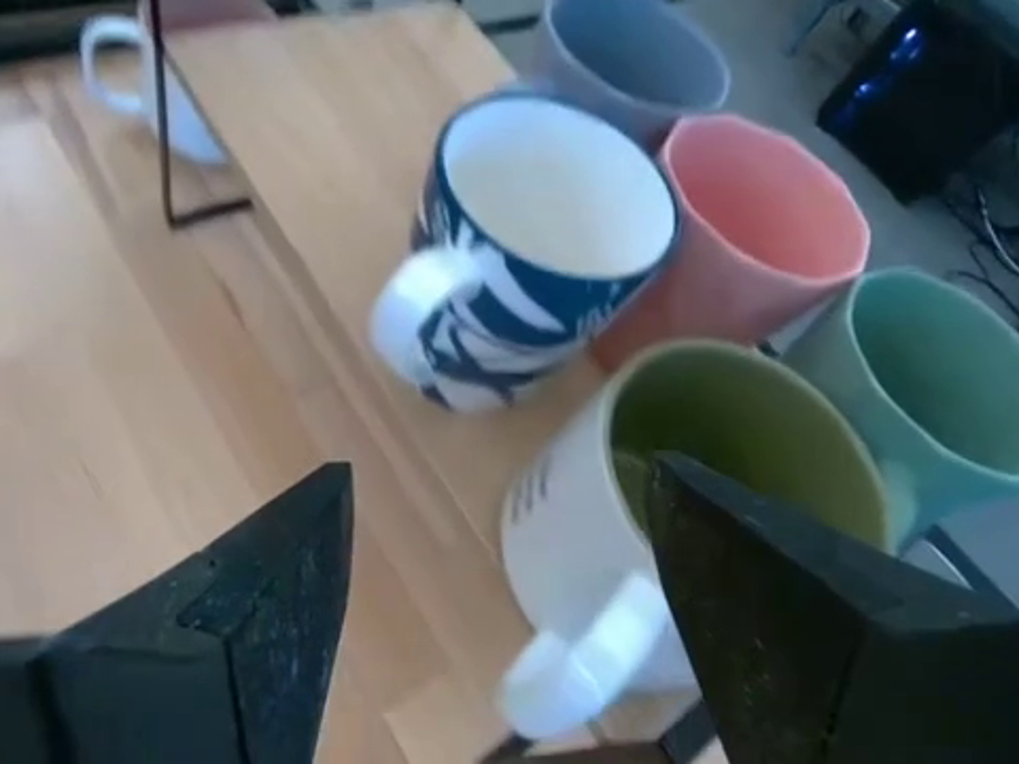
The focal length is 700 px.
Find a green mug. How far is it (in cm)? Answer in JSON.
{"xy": [941, 393], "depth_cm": 26.3}
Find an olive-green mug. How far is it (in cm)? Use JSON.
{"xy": [775, 442], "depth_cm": 23.5}
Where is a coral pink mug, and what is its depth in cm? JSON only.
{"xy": [761, 213], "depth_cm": 28.9}
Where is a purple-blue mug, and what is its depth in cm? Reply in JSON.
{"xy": [633, 51], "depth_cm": 31.4}
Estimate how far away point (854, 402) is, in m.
0.22
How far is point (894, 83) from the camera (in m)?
2.28
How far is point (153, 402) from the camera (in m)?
0.41
